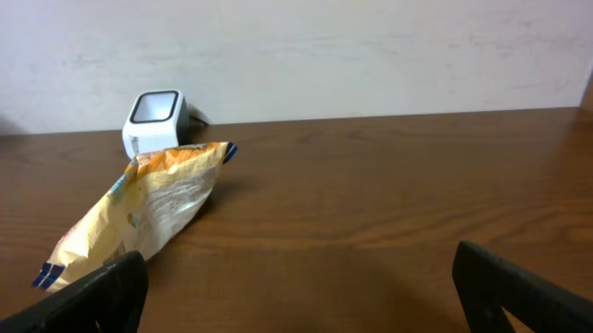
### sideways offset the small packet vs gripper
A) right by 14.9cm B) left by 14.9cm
B) left by 14.9cm

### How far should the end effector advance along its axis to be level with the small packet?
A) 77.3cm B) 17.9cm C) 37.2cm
B) 17.9cm

